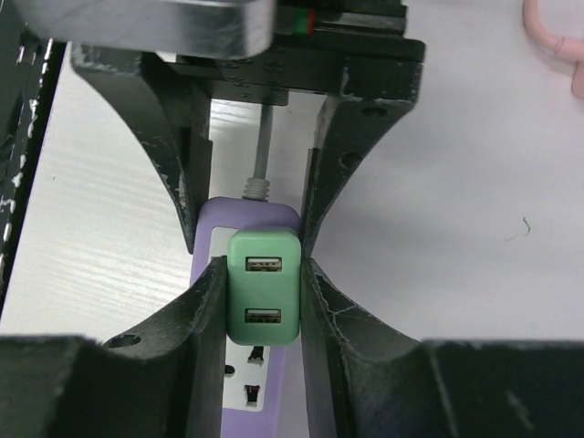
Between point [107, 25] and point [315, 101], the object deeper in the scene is point [315, 101].
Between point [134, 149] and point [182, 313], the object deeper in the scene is point [134, 149].
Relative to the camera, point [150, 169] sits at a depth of 9.6 inches.
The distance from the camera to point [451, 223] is 9.6 inches.
